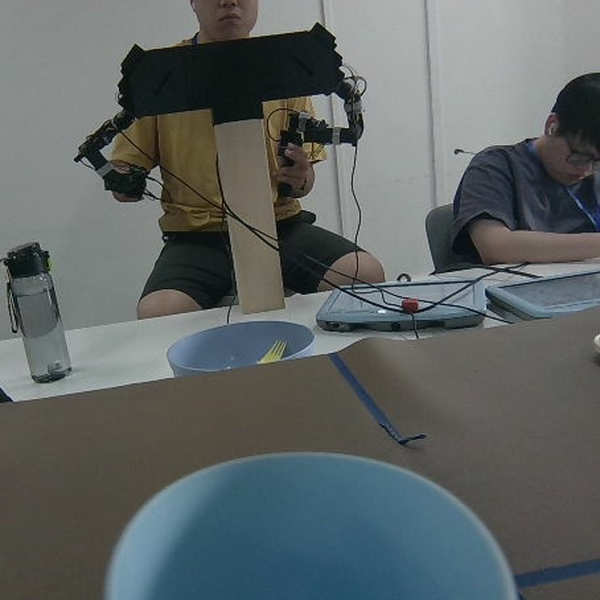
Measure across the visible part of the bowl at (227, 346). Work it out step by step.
Real size ~ 19.7 cm
Edge pixels: (167, 356), (313, 332)
Size in pixels = sqrt((313 - 167)**2 + (356 - 332)**2) = 148 px
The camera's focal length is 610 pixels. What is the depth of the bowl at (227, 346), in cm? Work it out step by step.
Depth = focal length * real size / size in pixels = 610 * 19.7 / 148 = 81.2 cm
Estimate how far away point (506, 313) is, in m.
1.071
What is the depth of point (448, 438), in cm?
49.5
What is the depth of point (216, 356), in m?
0.867
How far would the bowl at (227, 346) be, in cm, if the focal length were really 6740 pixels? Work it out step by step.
Depth = focal length * real size / size in pixels = 6740 * 19.7 / 148 = 897.1 cm
